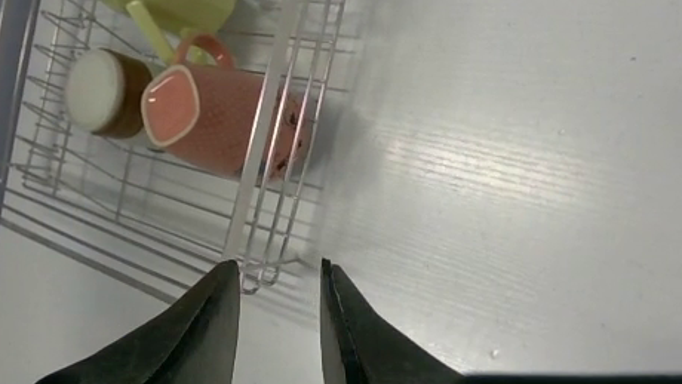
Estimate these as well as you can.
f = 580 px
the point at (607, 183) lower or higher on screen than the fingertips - higher
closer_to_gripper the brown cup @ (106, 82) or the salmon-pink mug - the salmon-pink mug
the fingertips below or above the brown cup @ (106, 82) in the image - below
